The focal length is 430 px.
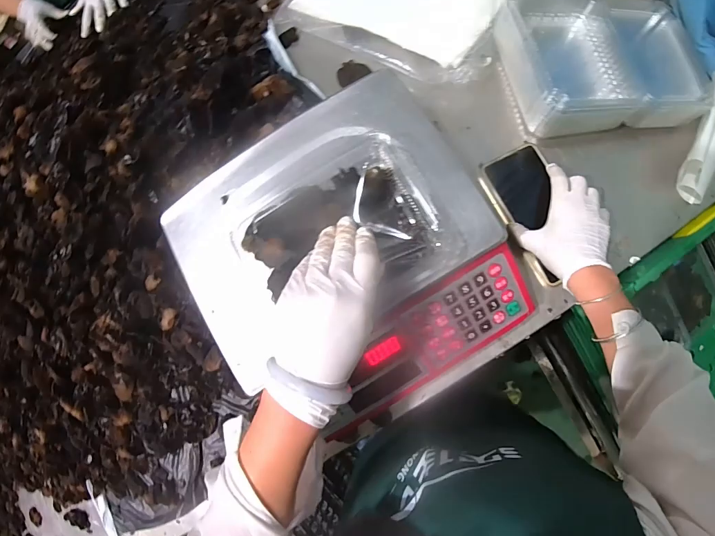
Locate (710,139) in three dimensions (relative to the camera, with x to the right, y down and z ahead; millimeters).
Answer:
(438, -181, 386)

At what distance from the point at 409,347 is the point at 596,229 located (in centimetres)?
23.5

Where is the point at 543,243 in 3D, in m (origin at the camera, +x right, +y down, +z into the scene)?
(0.190, -0.028, 0.409)

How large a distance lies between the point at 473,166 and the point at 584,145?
14.9 centimetres

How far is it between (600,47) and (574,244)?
0.875 ft

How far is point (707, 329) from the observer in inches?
21.65

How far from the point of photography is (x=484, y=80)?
0.50 m

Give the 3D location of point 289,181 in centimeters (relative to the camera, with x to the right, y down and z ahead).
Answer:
(-6.8, -8.4, 40.4)

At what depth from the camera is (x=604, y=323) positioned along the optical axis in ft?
1.16

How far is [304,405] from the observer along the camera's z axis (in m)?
0.30

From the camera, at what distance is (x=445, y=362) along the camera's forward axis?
0.44 metres

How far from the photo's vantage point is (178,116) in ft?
1.64

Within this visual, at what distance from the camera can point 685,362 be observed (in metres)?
0.29

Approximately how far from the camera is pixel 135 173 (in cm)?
48.1

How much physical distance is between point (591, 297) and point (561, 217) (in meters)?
0.09

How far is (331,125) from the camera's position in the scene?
40.9 cm
